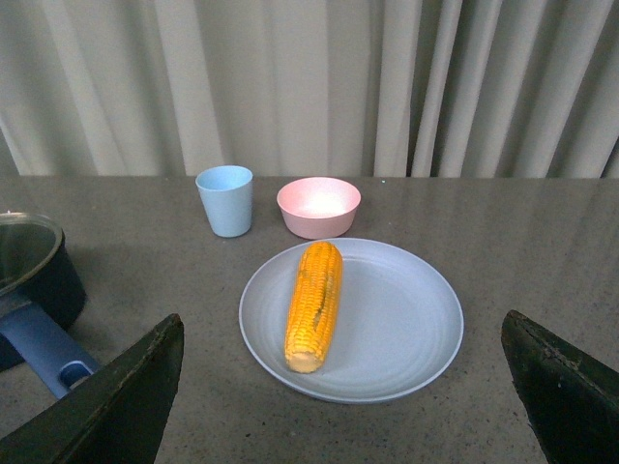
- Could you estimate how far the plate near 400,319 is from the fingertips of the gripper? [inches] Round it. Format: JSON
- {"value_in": 13}
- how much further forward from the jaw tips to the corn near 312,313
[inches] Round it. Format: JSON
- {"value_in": 8}
